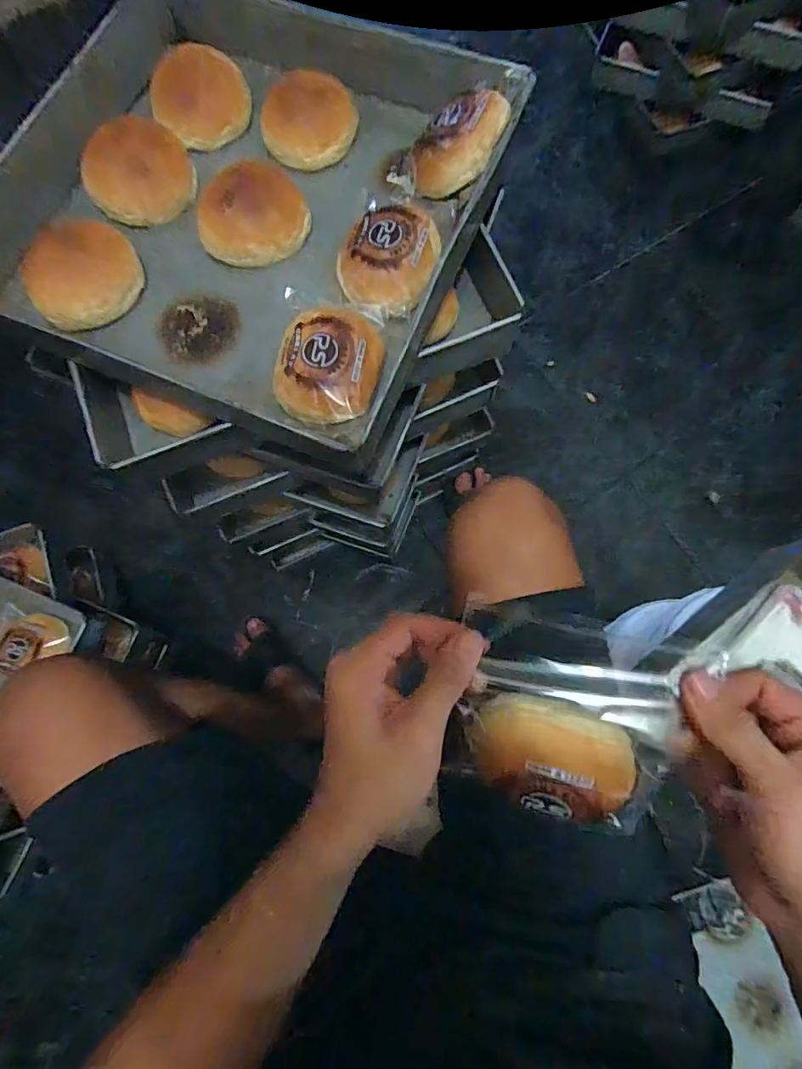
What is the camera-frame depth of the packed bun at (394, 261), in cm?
44.1
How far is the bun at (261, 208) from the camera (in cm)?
46.1
